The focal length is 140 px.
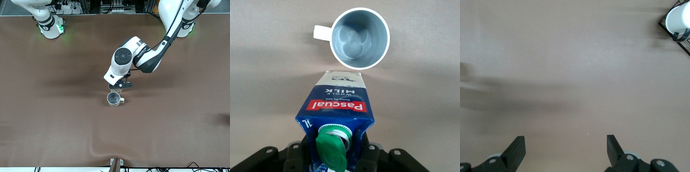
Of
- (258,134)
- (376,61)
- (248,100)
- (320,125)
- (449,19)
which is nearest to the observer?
(320,125)

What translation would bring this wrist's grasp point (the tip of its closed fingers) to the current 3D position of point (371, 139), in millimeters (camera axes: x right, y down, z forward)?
(76, 70, 190)

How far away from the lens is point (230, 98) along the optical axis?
0.996 ft

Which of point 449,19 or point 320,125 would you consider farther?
point 449,19

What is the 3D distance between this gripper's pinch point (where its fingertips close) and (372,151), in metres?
0.063

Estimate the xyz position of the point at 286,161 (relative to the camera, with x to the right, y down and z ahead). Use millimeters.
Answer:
(-39, 48, 90)

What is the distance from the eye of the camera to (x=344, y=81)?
198 mm

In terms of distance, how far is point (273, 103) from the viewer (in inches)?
12.27

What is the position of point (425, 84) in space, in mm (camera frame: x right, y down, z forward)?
(180, -7, 315)

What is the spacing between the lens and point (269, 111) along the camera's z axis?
12.48 inches

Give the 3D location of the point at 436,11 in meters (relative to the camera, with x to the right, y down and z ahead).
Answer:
(0.178, -0.149, 0.271)

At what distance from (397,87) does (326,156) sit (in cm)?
24.9

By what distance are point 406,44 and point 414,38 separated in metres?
0.019

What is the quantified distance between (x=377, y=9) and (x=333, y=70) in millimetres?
147

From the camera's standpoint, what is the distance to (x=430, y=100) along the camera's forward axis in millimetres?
328

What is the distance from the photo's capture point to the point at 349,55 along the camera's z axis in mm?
283

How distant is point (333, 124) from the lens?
0.109 meters

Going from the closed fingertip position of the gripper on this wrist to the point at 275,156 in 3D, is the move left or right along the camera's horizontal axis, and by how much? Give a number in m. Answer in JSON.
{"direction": "left", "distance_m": 0.044}

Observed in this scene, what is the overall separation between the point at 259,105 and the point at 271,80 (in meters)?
0.067

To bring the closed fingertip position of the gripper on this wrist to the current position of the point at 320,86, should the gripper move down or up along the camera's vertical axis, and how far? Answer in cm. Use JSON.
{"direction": "up", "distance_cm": 6.3}

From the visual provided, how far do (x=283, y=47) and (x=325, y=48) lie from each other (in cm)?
8.2

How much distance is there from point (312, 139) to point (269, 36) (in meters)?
0.243

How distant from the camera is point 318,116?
0.352 feet

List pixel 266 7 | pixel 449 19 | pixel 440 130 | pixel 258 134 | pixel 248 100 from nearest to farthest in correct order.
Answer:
pixel 266 7, pixel 449 19, pixel 248 100, pixel 258 134, pixel 440 130

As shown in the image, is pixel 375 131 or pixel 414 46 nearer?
pixel 414 46

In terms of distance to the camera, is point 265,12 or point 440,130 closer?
point 265,12

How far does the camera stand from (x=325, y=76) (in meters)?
0.234
